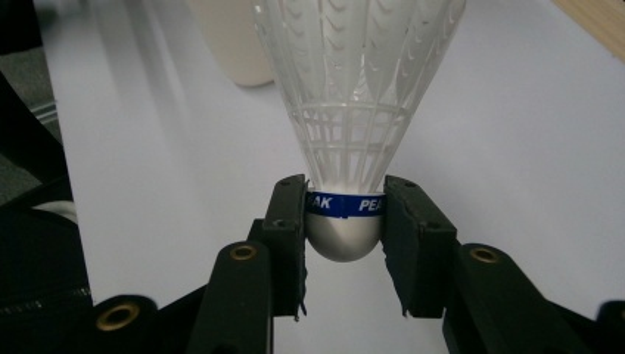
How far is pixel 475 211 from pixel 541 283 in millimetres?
65

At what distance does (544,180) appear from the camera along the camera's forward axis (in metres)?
0.257

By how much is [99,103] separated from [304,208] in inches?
12.31

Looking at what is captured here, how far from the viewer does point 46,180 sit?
1.669 ft

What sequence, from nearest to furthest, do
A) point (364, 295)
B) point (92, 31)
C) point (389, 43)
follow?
point (389, 43)
point (364, 295)
point (92, 31)

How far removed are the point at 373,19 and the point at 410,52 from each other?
10 mm

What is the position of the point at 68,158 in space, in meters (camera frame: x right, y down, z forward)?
(-0.220, -0.016, 0.288)

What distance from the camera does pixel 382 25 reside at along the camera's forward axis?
0.063 m

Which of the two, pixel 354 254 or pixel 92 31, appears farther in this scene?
pixel 92 31

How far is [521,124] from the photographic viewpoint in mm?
279

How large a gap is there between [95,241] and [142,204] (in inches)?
1.78

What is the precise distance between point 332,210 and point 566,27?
0.386m

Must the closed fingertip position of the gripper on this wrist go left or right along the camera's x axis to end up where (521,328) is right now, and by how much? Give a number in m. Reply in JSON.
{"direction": "right", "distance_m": 0.023}

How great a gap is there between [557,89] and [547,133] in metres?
0.053

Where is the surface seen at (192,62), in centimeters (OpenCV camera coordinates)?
(-12.2, -11.6, 32.5)

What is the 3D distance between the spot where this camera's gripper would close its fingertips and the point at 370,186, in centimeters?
3.2

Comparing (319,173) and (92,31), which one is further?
(92,31)

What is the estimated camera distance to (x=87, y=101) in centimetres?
31.1

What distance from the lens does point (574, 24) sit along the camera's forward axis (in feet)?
1.065

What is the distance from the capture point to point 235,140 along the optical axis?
0.286 metres

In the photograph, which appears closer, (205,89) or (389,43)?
(389,43)

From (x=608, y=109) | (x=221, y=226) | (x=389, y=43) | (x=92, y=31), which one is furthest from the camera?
(x=92, y=31)

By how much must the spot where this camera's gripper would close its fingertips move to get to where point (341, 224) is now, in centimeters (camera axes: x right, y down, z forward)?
(-0.1, 0.6, -3.0)

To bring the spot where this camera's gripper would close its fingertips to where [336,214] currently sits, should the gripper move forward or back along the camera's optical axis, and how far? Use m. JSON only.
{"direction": "back", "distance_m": 0.030}

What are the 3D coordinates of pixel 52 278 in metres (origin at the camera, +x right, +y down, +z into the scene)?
(-0.229, 0.089, 0.280)

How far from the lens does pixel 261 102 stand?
0.988 ft

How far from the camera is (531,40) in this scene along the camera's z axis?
318mm
